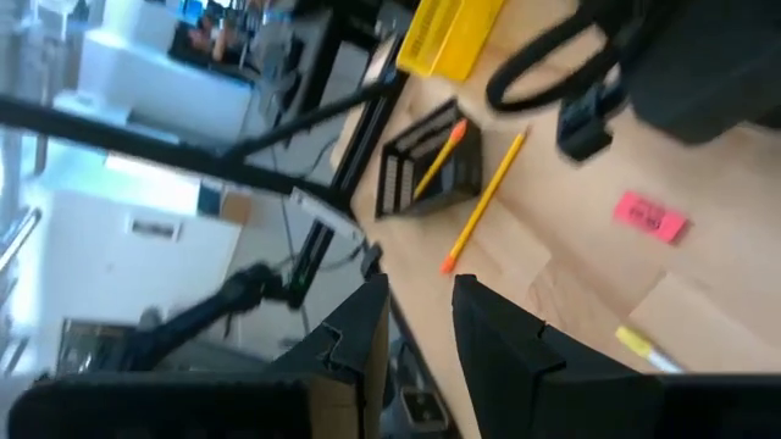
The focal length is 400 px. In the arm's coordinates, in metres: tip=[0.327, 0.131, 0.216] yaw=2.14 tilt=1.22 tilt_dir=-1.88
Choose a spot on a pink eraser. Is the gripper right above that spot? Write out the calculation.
Pink eraser: at (660, 221)
Where the gripper would land: (774, 352)
Error right in the picture ≈ -0.028 m
Error up in the picture ≈ 0.088 m
Picture right, in the arm's axes = (cos(yaw), sin(yaw)) = (cos(2.14), sin(2.14)) = (-0.539, 0.842)
Picture up, in the arm's axes = (-sin(yaw), cos(yaw)) = (-0.842, -0.539)
Move = error right × picture right + error up × picture up = -0.028 × (-0.539, 0.842) + 0.088 × (-0.842, -0.539) = (-0.059, -0.071) m
Goal = tip + move = (0.327, 0.131) + (-0.059, -0.071) = (0.268, 0.060) m
Length of the move = √((-0.059)² + (-0.071)²) = 0.092 m
Lined up (within 0.02 m)? 0.092 ≥ 0.02, so no
